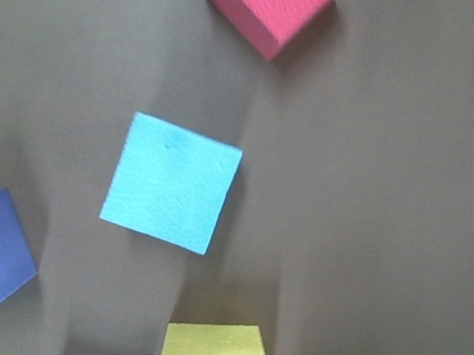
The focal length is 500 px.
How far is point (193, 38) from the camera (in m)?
0.309
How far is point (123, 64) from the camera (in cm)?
30.8
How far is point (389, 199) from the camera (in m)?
0.329
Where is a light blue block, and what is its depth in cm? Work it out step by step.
Pixel: (174, 174)
Endpoints: (118, 164), (223, 202)
Apparent size = sqrt((223 - 118)**2 + (202 - 164)**2) = 112 px
Actual size ~ 5.8 cm
Depth = focal length * actual size / apparent size = 500 * 5.8 / 112 = 25.9 cm
